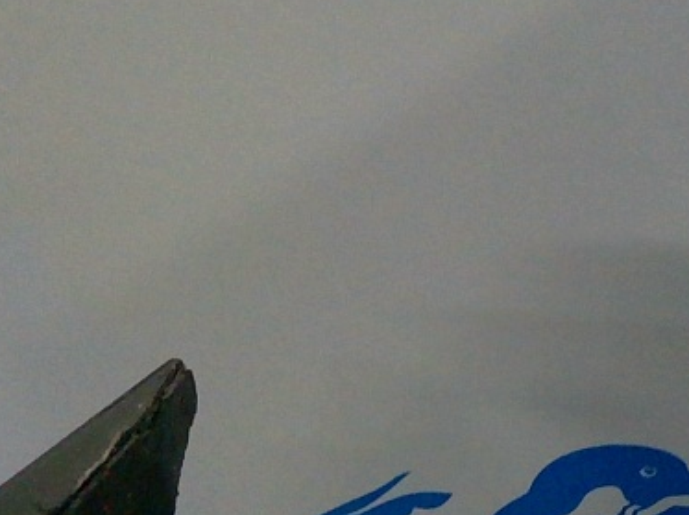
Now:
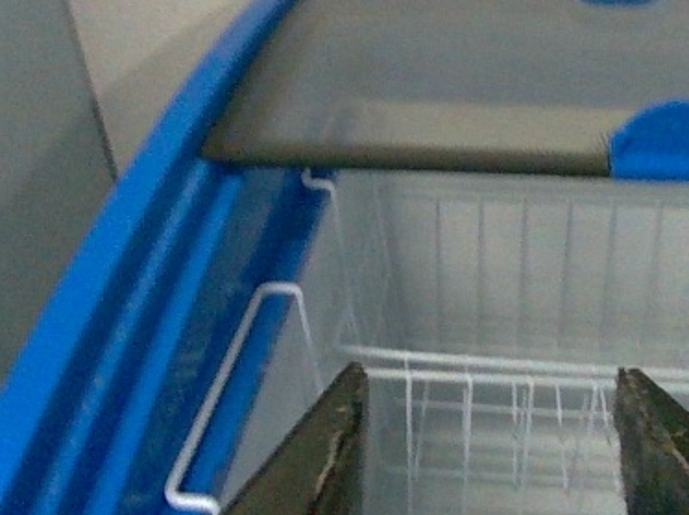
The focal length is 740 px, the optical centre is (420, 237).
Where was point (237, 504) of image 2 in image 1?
on the gripper
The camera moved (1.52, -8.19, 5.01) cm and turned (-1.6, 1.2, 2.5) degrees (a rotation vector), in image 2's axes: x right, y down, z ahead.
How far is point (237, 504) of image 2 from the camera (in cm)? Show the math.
In image 1: it moves with the camera, so can't triangulate
Depth by eye ≈ 7.1 cm
